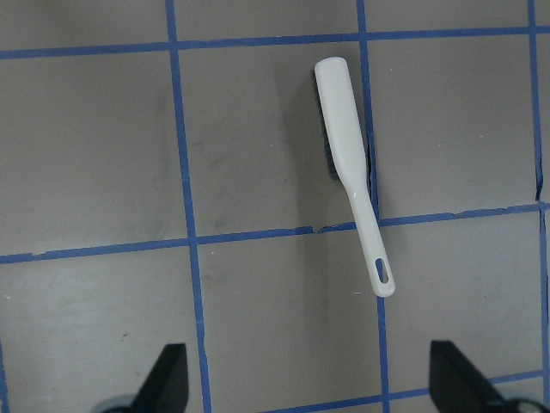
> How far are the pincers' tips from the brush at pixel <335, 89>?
around 352 mm
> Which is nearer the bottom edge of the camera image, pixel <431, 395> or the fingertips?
pixel <431, 395>
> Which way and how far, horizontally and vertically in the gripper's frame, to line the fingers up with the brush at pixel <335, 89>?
right 53 mm / up 163 mm
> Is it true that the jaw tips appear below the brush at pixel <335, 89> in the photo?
yes
